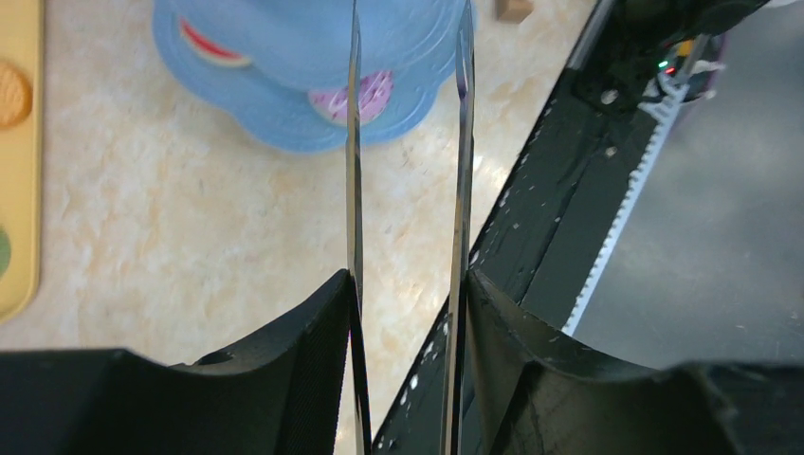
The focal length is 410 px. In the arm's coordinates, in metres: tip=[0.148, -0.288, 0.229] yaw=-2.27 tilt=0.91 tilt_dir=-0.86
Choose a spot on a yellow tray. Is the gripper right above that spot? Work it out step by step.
Yellow tray: pixel (26, 232)
Going straight down, the gripper lands at: (359, 254)
Error right in the picture ≈ -0.249 m
Error up in the picture ≈ 0.017 m
Picture right, in the arm's axes = (cos(yaw), sin(yaw)) = (cos(-2.27), sin(-2.27)) = (-0.644, -0.765)
Picture up, in the arm's axes = (-sin(yaw), cos(yaw)) = (0.765, -0.644)
Move = error right × picture right + error up × picture up = -0.249 × (-0.644, -0.765) + 0.017 × (0.765, -0.644) = (0.173, 0.180) m
Goal = tip + move = (0.148, -0.288) + (0.173, 0.180) = (0.321, -0.108) m
Distance to move = √(0.173² + 0.180²) = 0.250 m
Lined up (within 0.02 m)? 0.250 ≥ 0.02, so no
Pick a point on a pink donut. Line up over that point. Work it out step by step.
Pink donut: pixel (327, 100)
Going straight down, the gripper lands at: (359, 254)
Error right in the picture ≈ -0.029 m
Error up in the picture ≈ 0.120 m
Picture right, in the arm's axes = (cos(yaw), sin(yaw)) = (cos(-2.27), sin(-2.27)) = (-0.644, -0.765)
Picture up, in the arm's axes = (-sin(yaw), cos(yaw)) = (0.765, -0.644)
Move = error right × picture right + error up × picture up = -0.029 × (-0.644, -0.765) + 0.120 × (0.765, -0.644) = (0.110, -0.055) m
Goal = tip + move = (0.148, -0.288) + (0.110, -0.055) = (0.258, -0.343) m
Distance to move = √(0.110² + (-0.055)²) = 0.123 m
Lined up before the move (within 0.02 m)? 0.123 ≥ 0.02, so no
